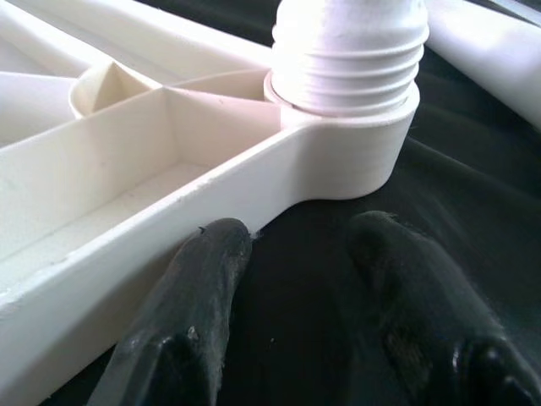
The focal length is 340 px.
**How much further from the lens than point x=39, y=338 is point x=124, y=68?**
6.5 centimeters.

**What's the distance to point x=79, y=308 from the camera position?**
7.6 centimeters.

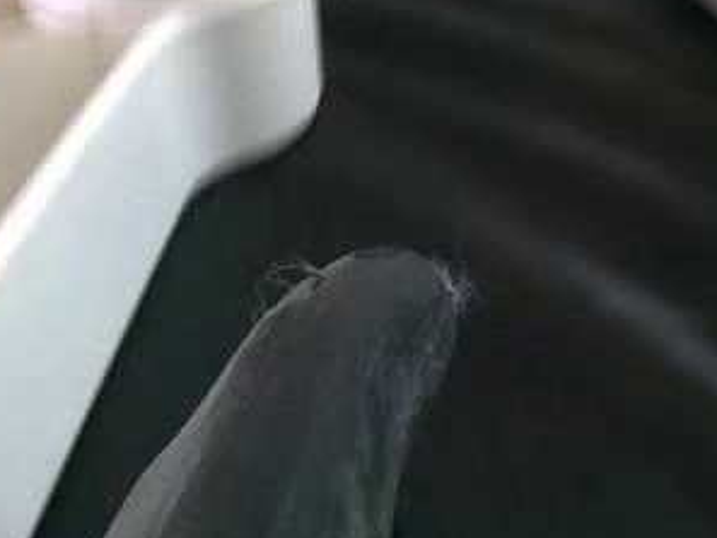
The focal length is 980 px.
**What's the distance to point x=254, y=196 from the camera position?**
22.2 centimeters.

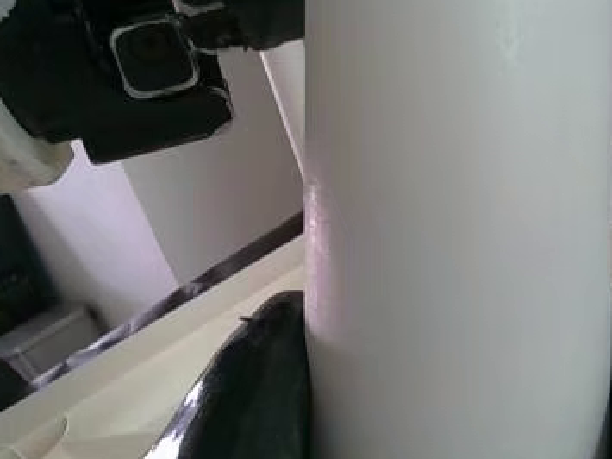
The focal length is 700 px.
**What's the distance to point x=430, y=49 from the camera position?**
6.6 centimeters.

